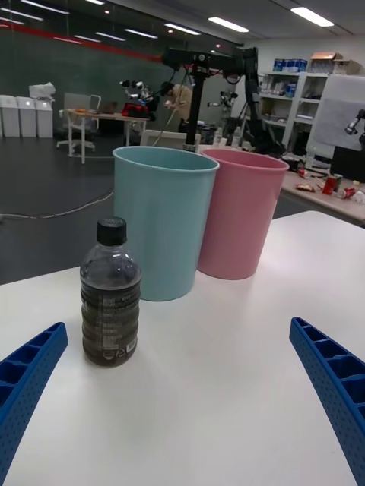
<question>What is the direct line distance between the blue bin located at (160,221) and the bottle located at (110,304)? No need to be exact. Spell it out.</question>
<answer>fifteen centimetres</answer>
<question>Is the bottle located at (110,304)'s width under 4.6 centimetres?</question>
<answer>nope</answer>
<question>nearer the camera? the blue bin located at (160,221) or the bottle located at (110,304)</question>
<answer>the bottle</answer>
